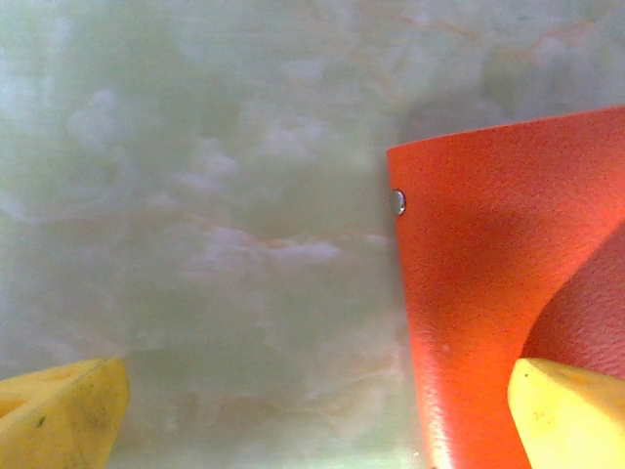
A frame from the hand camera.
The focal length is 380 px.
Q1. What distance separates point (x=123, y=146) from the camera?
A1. 9.8 centimeters

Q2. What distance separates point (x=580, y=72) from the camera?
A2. 11.2 centimeters

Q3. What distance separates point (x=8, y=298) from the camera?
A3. 9.6 centimeters

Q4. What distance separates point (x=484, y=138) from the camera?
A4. 9.1 centimeters

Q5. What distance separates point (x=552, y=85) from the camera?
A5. 11.1 centimeters

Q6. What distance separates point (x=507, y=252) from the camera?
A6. 9.1 centimeters

